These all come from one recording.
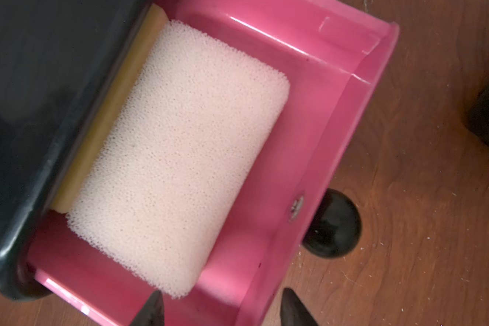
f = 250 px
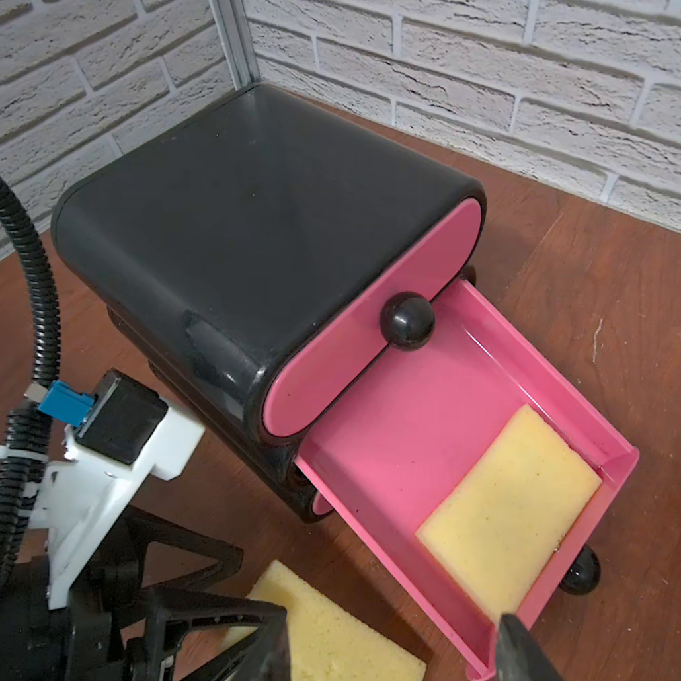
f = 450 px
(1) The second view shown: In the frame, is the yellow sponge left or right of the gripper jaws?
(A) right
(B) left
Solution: A
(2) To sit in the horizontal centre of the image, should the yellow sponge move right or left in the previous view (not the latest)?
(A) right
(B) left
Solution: A
